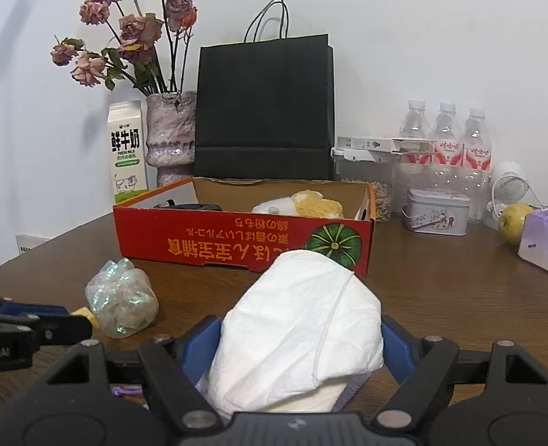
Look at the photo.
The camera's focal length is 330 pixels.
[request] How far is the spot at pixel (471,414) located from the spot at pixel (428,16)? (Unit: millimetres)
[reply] It's about 701 mm.
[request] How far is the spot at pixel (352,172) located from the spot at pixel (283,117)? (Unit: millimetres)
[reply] It's about 150 mm.
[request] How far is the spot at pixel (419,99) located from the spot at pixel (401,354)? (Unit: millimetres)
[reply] It's about 601 mm.
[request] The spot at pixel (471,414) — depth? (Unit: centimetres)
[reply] 4.8 cm or so.
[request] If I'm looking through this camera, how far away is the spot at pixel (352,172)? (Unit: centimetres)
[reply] Somewhere near 54.9 cm.
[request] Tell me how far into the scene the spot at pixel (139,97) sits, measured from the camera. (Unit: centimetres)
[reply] Roughly 73.9 cm from the viewpoint.
